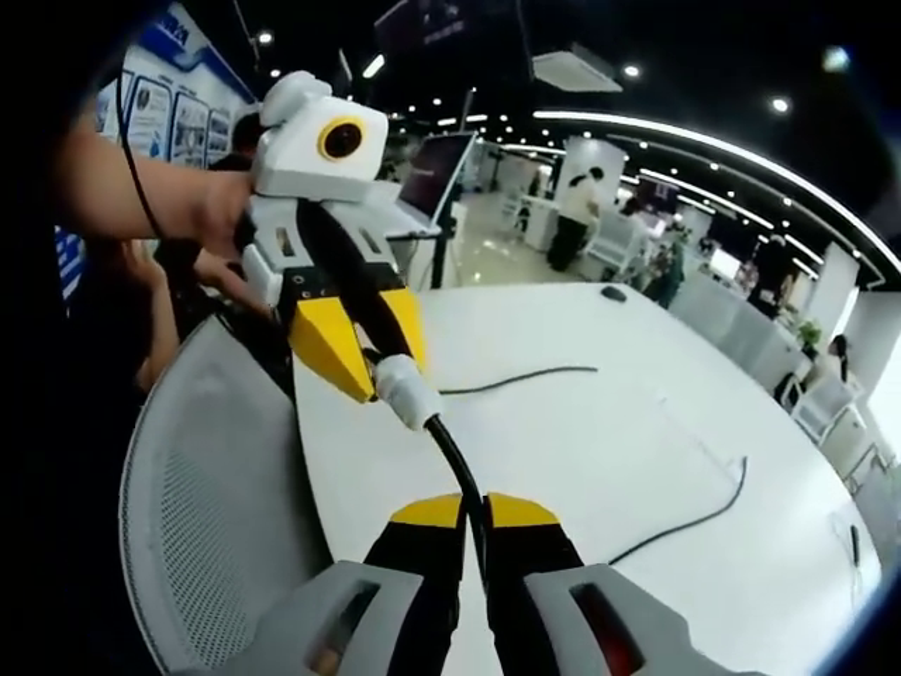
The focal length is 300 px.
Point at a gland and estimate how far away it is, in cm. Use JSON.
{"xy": [401, 390], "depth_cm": 12.1}
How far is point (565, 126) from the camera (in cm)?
439.6
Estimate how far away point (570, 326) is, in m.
0.682
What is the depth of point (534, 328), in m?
0.635
